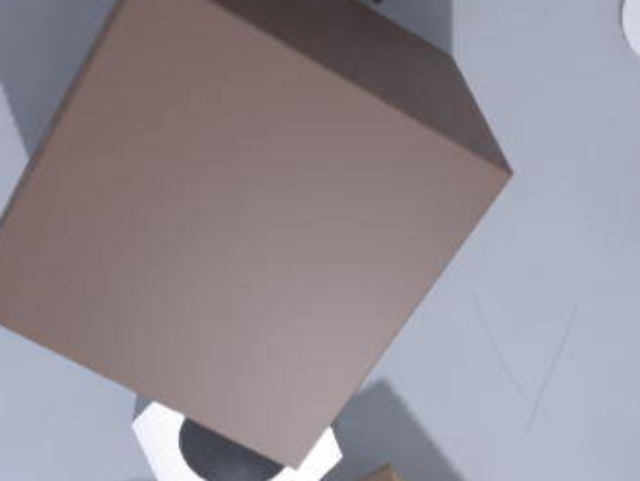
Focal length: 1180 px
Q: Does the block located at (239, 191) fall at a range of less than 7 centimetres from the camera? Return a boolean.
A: false
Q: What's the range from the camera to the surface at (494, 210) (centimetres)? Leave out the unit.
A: 24.9
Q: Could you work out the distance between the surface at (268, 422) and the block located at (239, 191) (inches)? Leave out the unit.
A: 1.6
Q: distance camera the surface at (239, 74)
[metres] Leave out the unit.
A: 0.169
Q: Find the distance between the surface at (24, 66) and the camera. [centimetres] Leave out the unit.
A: 23.1
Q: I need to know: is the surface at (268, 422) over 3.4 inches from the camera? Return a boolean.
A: true
